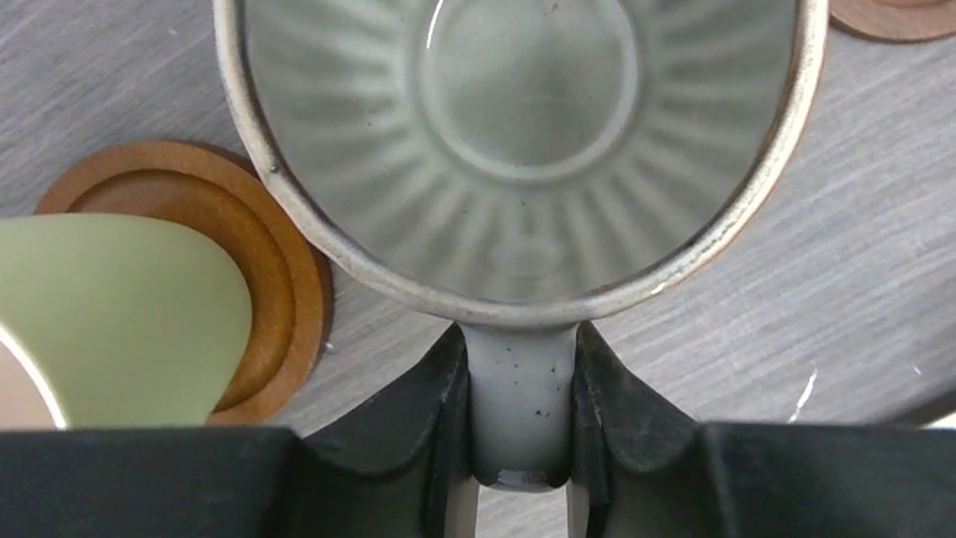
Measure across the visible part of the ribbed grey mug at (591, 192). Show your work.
Real size ≈ 7.9 cm
Opposite edges: (271, 192), (769, 192)
Size in pixels = 769 − 271 = 498 px
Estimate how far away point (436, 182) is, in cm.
13.7
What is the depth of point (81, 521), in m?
0.03
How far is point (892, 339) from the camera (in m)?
0.23
